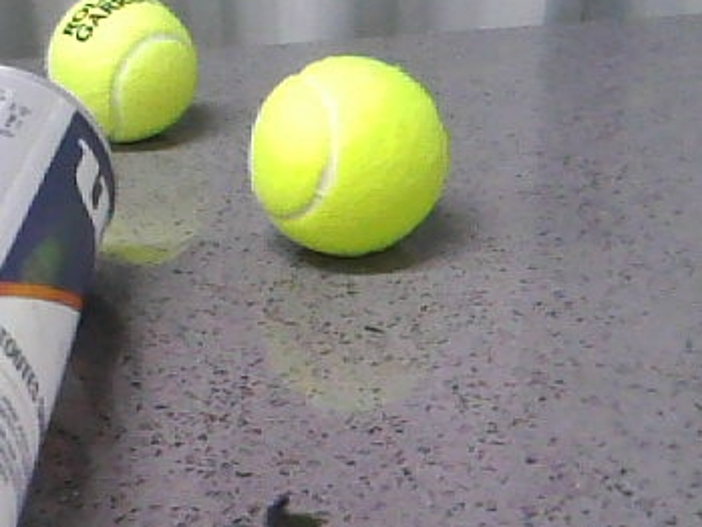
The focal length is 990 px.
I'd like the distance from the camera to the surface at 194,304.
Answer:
0.319 metres.
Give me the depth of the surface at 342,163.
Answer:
0.316 metres.
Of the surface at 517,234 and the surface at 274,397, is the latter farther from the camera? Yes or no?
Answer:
No.
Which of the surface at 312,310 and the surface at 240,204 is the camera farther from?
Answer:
The surface at 240,204.
